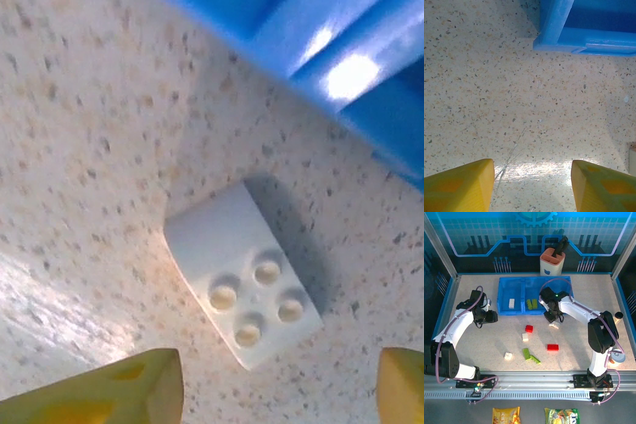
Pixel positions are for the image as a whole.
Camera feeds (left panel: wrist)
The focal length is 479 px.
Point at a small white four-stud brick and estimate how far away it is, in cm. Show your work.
Pixel: (246, 294)
Edges: (198, 204), (283, 349)
Apparent size = √((283 - 198)² + (349 - 204)²) = 168 px
Physical size ≈ 5.8 cm
Distance = focal length × physical size / apparent size = 479 × 5.8 / 168 = 16.5 cm
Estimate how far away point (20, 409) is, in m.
0.067
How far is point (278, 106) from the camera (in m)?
0.161
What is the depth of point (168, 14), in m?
0.147
